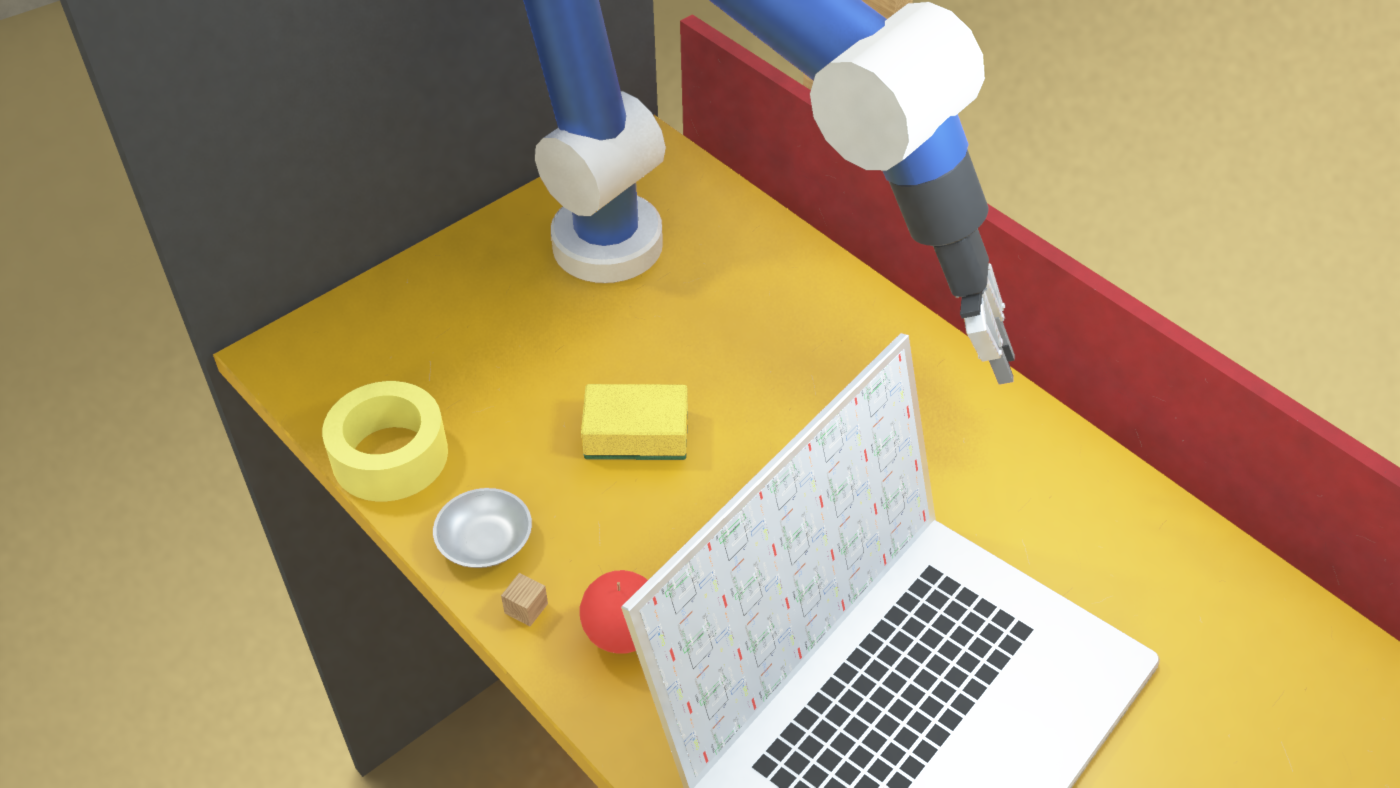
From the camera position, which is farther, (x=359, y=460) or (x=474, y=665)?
(x=474, y=665)

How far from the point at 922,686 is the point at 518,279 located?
25.84 inches

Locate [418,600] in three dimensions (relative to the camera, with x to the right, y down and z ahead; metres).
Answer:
(-0.398, 0.292, 2.102)

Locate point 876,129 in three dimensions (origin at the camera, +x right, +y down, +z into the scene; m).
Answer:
(0.135, -0.203, 1.140)

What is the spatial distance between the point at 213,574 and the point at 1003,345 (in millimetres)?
1648

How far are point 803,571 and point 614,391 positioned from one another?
322mm

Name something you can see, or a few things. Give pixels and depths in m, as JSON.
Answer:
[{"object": "block", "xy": [524, 599], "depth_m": 1.328}, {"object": "laptop", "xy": [870, 628], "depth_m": 1.322}]

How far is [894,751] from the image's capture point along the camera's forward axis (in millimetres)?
1239

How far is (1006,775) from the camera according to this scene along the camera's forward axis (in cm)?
122.4

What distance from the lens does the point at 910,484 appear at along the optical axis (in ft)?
4.41

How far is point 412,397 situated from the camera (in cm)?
146.6

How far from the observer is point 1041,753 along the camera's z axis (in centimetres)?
123.7

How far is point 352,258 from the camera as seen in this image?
1.64 metres

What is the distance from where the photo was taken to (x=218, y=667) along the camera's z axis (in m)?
2.40

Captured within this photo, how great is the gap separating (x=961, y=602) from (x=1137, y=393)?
32.4 cm

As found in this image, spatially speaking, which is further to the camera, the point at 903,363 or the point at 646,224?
the point at 646,224

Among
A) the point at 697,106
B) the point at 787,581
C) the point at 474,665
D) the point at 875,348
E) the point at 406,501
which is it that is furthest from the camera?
the point at 474,665

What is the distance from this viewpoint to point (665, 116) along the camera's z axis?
3.35m
